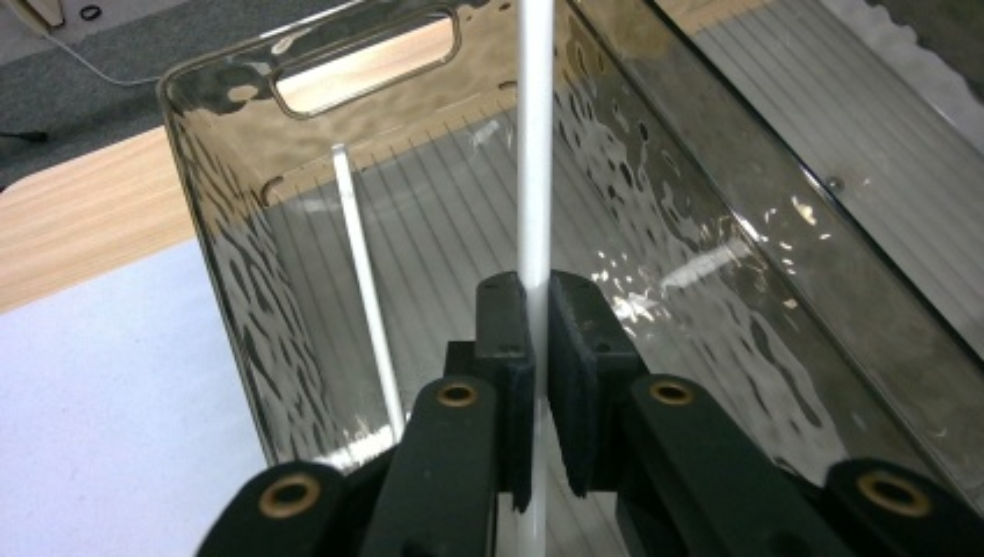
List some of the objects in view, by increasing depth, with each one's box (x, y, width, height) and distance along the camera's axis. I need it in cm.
transparent gray plastic bin: [160, 0, 824, 508], 16.2 cm
white paper sheet: [0, 241, 265, 316], 20.9 cm

